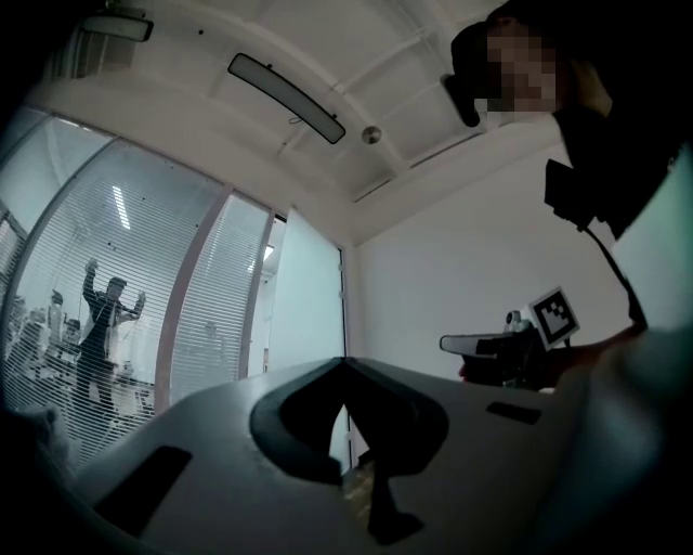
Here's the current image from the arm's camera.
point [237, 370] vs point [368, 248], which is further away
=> point [368, 248]
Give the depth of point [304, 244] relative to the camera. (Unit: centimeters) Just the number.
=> 129
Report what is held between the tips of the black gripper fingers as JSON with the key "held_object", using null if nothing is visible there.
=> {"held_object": null}
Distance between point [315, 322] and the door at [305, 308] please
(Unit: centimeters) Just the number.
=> 15
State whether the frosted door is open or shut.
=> Open
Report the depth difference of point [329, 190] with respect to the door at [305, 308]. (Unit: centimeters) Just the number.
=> 116
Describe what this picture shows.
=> A wide-angle view past a black-fingered gripper shows a white-walled room with a person in dark clothes leaning in on the right beside a device bearing a black-and-white square marker, and a glass partition with blinds on the left, where a figure with raised arms can be seen.
